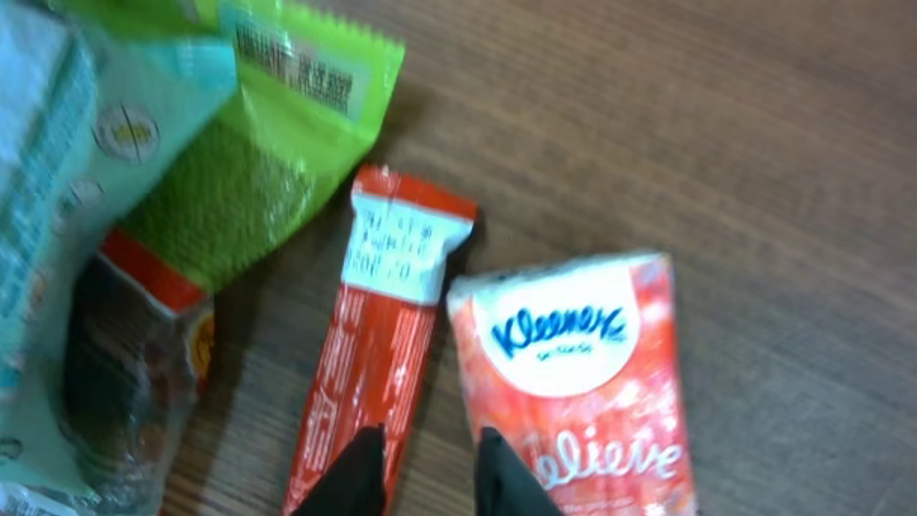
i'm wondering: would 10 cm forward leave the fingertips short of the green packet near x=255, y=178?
no
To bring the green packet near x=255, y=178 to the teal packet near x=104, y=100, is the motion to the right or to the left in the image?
left
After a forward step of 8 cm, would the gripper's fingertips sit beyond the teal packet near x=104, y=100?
yes
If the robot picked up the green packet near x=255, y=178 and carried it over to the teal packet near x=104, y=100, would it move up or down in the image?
up
